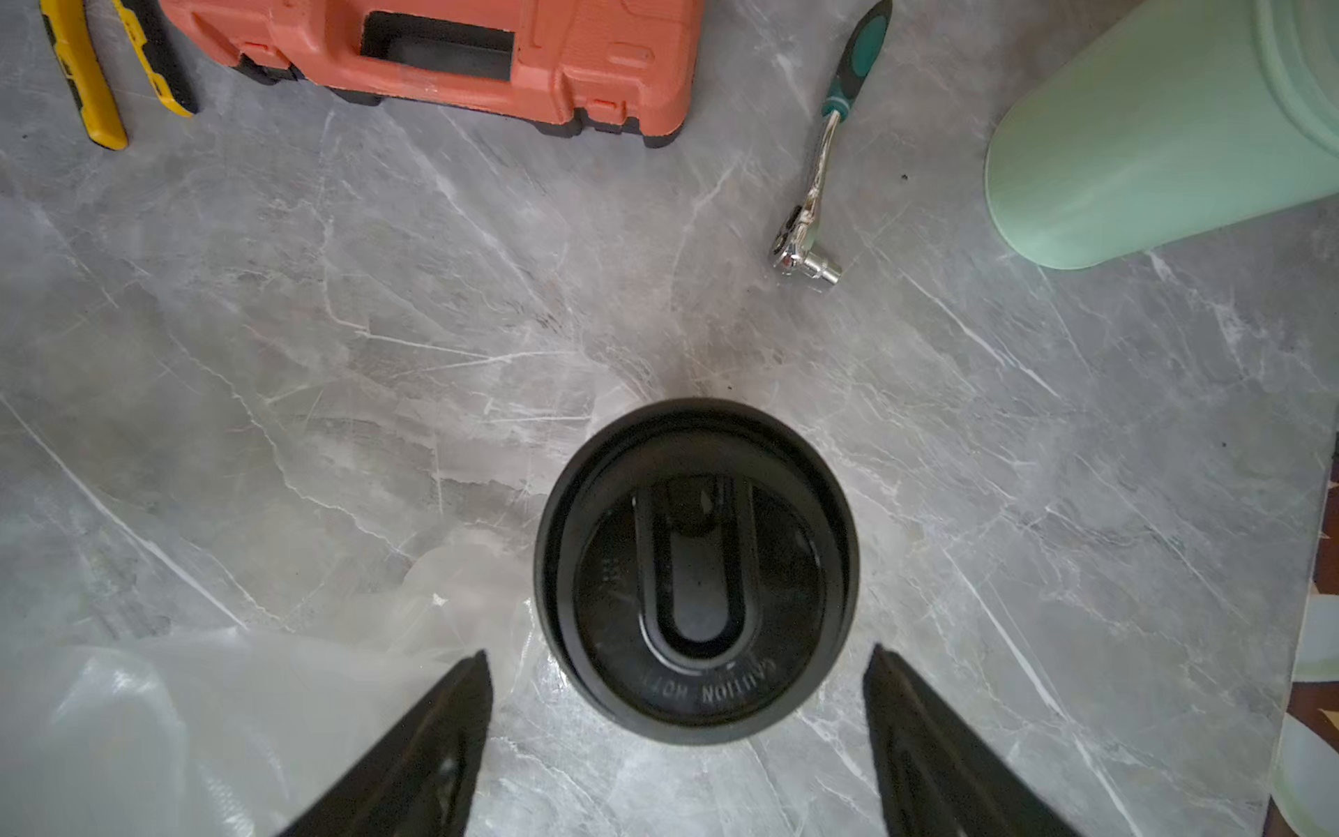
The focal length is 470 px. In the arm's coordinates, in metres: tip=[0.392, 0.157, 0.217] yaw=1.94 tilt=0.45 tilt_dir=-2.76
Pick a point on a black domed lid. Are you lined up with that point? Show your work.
Black domed lid: pixel (694, 550)
Where the gripper would land: (670, 638)
Error right in the image ≈ 0.006 m
Error up in the image ≈ 0.020 m
Image right, in the arm's axes = (cos(yaw), sin(yaw)) = (cos(1.94), sin(1.94)) = (-0.361, 0.933)
Image up, in the arm's axes = (-sin(yaw), cos(yaw)) = (-0.933, -0.361)
Move = error right × image right + error up × image up = 0.006 × (-0.361, 0.933) + 0.020 × (-0.933, -0.361) = (-0.021, -0.002) m
Goal = tip + move = (0.392, 0.157) + (-0.021, -0.002) = (0.371, 0.155) m
Distance to move = √((-0.021)² + (-0.002)²) = 0.021 m
Lined up (within 0.02 m)? 0.021 ≥ 0.02, so no
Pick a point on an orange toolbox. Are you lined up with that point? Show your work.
Orange toolbox: pixel (565, 65)
Where the gripper would land: (670, 638)
Error right in the image ≈ -0.053 m
Error up in the image ≈ 0.209 m
Image right, in the arm's axes = (cos(yaw), sin(yaw)) = (cos(1.94), sin(1.94)) = (-0.361, 0.933)
Image up, in the arm's axes = (-sin(yaw), cos(yaw)) = (-0.933, -0.361)
Move = error right × image right + error up × image up = -0.053 × (-0.361, 0.933) + 0.209 × (-0.933, -0.361) = (-0.176, -0.125) m
Goal = tip + move = (0.392, 0.157) + (-0.176, -0.125) = (0.216, 0.032) m
Distance to move = √((-0.176)² + (-0.125)²) = 0.216 m
Lined up (within 0.02 m)? 0.216 ≥ 0.02, so no
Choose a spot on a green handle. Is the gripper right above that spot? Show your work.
Green handle: pixel (867, 39)
Where the gripper would land: (670, 638)
Error right in the image ≈ 0.108 m
Error up in the image ≈ 0.247 m
Image right, in the arm's axes = (cos(yaw), sin(yaw)) = (cos(1.94), sin(1.94)) = (-0.361, 0.933)
Image up, in the arm's axes = (-sin(yaw), cos(yaw)) = (-0.933, -0.361)
Move = error right × image right + error up × image up = 0.108 × (-0.361, 0.933) + 0.247 × (-0.933, -0.361) = (-0.269, 0.012) m
Goal = tip + move = (0.392, 0.157) + (-0.269, 0.012) = (0.123, 0.169) m
Distance to move = √((-0.269)² + 0.012²) = 0.269 m
Lined up (within 0.02 m)? 0.269 ≥ 0.02, so no
